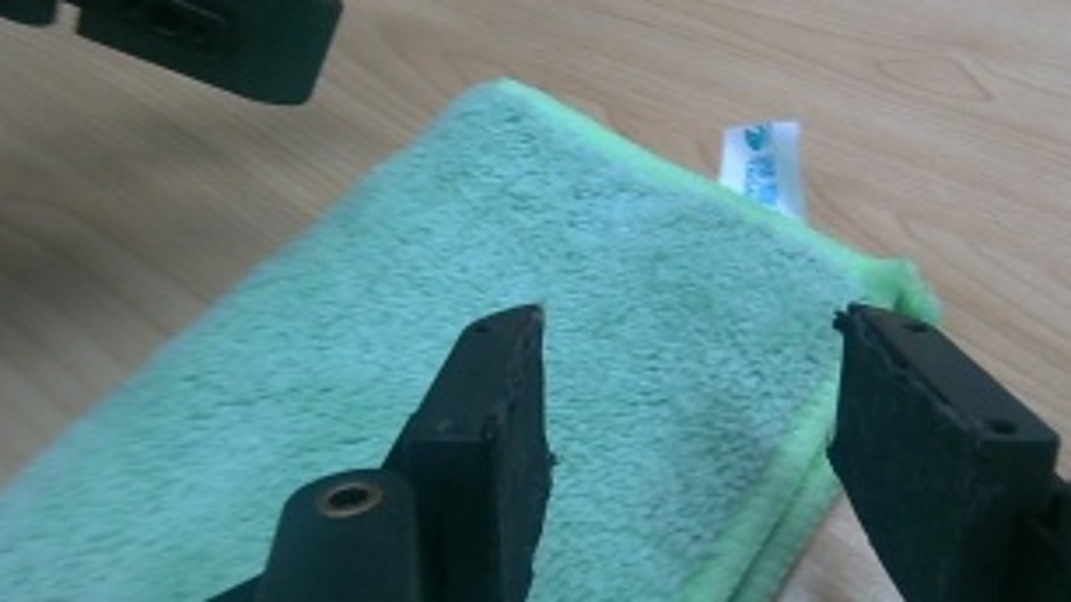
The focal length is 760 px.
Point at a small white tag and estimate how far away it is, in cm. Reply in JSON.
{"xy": [761, 145], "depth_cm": 16.8}
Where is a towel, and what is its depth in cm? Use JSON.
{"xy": [519, 211], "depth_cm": 17.1}
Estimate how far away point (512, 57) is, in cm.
23.0
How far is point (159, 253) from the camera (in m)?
0.20
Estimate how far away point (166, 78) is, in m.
0.25
